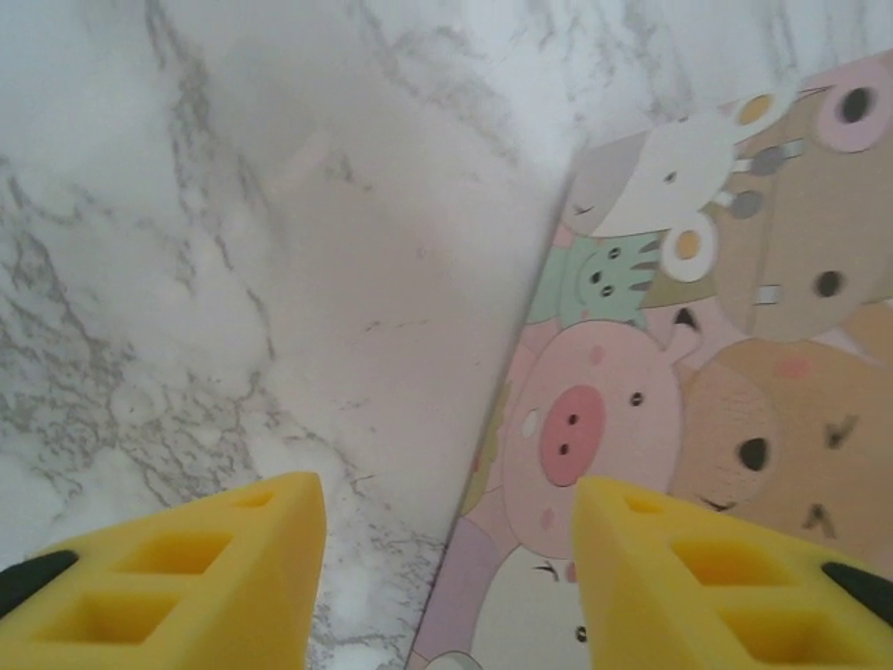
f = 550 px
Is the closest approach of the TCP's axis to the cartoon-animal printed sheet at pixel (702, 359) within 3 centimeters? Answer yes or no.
no
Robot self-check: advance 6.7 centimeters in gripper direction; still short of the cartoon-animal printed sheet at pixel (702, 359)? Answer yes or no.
no
